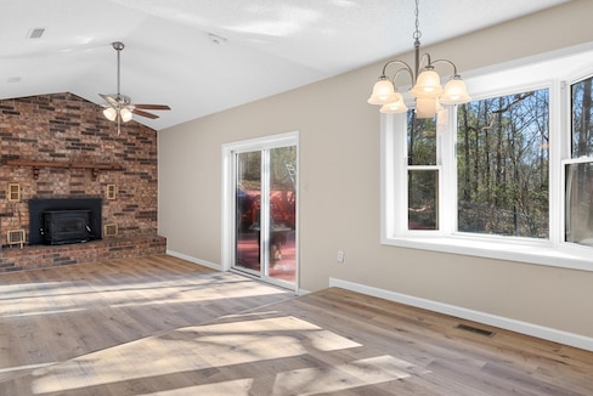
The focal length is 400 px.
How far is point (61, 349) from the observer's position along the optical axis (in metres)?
3.31

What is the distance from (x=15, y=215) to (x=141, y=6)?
5634 millimetres

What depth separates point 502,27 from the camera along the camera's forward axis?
9.87 feet

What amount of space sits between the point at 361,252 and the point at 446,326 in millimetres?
1221

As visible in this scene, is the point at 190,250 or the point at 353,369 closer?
the point at 353,369

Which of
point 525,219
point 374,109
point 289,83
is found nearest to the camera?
point 525,219

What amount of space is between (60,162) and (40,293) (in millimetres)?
2995

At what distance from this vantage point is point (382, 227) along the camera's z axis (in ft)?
12.8

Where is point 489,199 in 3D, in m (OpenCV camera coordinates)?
(1.76, 0.02, 3.56)

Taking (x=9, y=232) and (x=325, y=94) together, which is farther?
(x=9, y=232)

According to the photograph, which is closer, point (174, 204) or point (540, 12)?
point (540, 12)

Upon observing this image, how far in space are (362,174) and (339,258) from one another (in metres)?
0.98

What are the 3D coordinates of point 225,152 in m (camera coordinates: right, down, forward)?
(-1.13, -0.73, 6.36)

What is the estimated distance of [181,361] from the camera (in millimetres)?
2589

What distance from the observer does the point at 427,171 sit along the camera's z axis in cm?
389

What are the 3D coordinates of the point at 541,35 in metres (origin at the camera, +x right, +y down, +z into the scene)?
(1.78, -1.18, 2.81)

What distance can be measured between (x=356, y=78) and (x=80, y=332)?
143 inches

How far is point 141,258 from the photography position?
7468 millimetres

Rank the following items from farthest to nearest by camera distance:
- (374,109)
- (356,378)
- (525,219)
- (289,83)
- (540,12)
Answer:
(289,83), (374,109), (525,219), (540,12), (356,378)

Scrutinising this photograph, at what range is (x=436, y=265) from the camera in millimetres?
3461

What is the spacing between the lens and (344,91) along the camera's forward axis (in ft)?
14.0

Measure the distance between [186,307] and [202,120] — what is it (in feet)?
11.7

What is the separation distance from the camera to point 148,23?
430 centimetres
